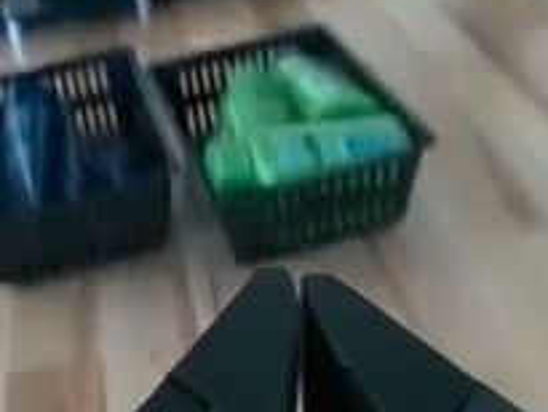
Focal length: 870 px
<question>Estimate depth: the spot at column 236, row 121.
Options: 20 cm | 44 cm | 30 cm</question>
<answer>44 cm</answer>
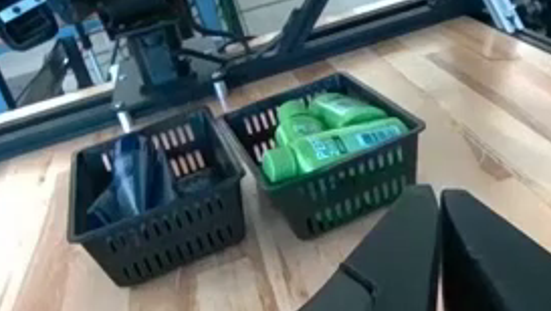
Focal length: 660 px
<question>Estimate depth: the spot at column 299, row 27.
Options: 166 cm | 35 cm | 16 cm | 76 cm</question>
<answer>76 cm</answer>
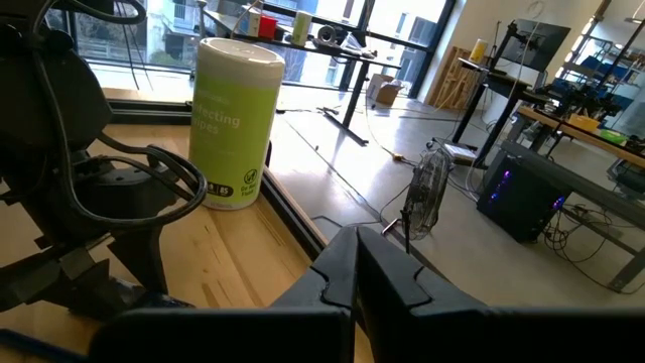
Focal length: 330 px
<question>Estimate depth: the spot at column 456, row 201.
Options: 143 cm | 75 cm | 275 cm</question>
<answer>275 cm</answer>
